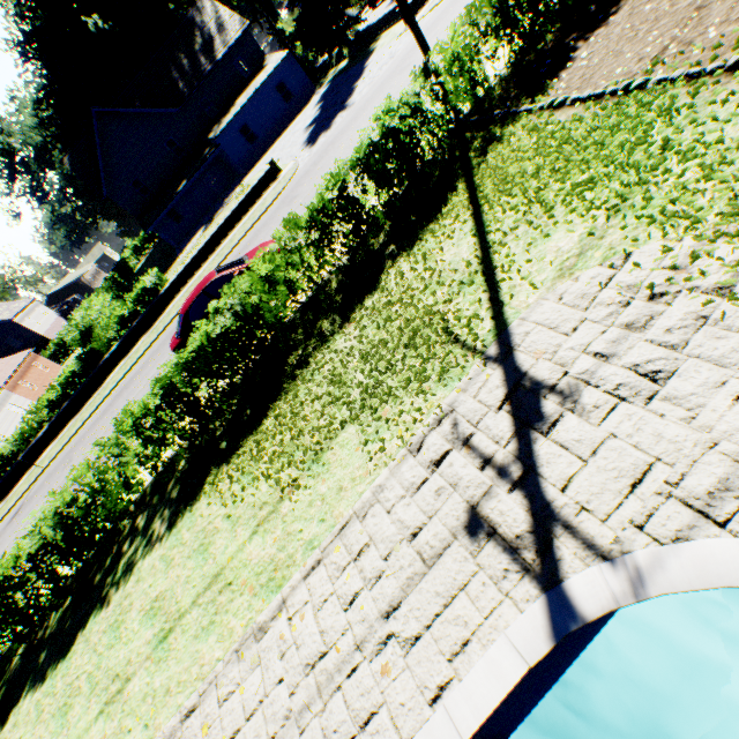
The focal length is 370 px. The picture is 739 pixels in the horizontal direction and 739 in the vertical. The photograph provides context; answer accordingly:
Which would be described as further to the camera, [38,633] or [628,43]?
[38,633]

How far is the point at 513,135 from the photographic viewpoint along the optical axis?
25.6ft

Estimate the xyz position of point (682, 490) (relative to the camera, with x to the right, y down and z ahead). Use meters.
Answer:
(2.64, 1.02, 3.11)

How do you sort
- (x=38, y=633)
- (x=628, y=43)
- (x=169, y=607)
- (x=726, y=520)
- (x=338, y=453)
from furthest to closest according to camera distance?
1. (x=38, y=633)
2. (x=628, y=43)
3. (x=169, y=607)
4. (x=338, y=453)
5. (x=726, y=520)

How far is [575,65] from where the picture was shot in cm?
787

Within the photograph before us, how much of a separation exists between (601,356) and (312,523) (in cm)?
448

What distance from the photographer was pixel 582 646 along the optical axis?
147 inches

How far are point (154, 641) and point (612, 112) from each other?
39.1 feet

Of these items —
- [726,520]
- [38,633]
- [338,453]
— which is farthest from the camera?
[38,633]

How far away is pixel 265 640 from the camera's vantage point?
16.3ft

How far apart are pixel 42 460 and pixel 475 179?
26.4 metres

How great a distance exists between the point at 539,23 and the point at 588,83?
3100mm

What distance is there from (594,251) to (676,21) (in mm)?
5363

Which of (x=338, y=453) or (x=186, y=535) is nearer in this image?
(x=338, y=453)

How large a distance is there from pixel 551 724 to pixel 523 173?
27.6ft

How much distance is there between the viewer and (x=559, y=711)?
14.9 feet

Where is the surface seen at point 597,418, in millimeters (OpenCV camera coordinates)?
(2366, 509, 3834)

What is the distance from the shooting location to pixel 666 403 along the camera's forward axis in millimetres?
3520

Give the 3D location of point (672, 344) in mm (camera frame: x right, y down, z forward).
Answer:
(3087, -253, 3764)

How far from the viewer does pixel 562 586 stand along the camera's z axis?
3.24 metres

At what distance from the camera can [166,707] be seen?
542cm

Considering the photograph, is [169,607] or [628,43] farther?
[628,43]

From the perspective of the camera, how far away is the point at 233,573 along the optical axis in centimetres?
606
